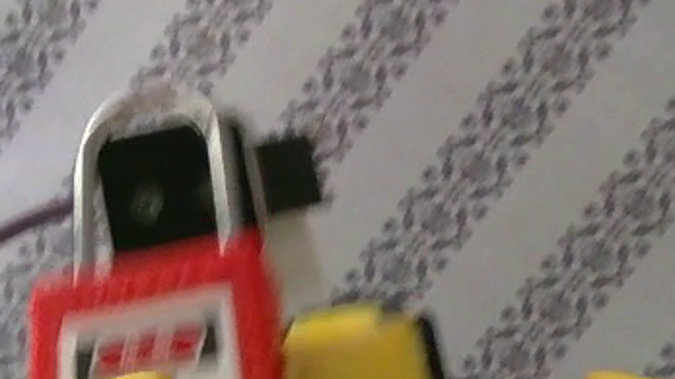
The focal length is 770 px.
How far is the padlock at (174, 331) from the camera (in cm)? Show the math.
Actual size: about 3.9 cm
Edges: (31, 352), (279, 316)
Size in pixels = sqrt((279 - 31)^2 + (352 - 316)^2) = 251 px
Depth = focal length * actual size / size in pixels = 770 * 3.9 / 251 = 12.0 cm
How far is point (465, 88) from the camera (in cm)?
68.8
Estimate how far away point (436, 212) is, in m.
0.70
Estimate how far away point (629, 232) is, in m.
0.68
